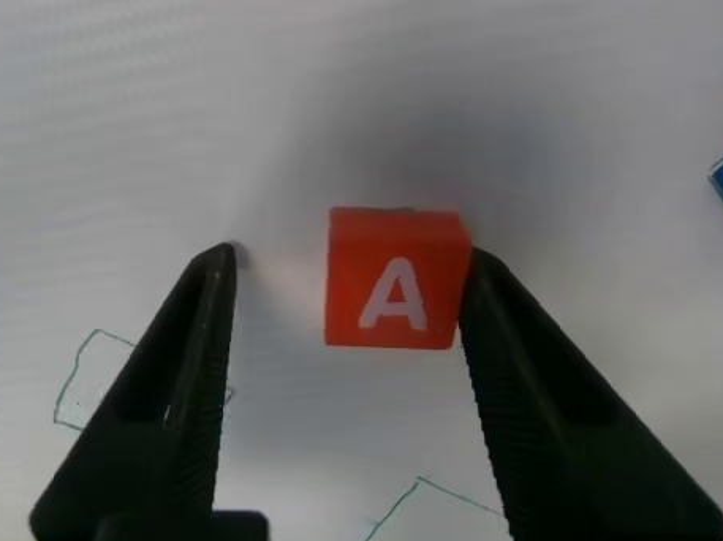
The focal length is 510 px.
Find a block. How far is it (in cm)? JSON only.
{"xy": [399, 252], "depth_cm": 10.4}
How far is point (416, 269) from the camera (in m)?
0.106
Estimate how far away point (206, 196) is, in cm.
11.8
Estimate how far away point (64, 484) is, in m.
0.066
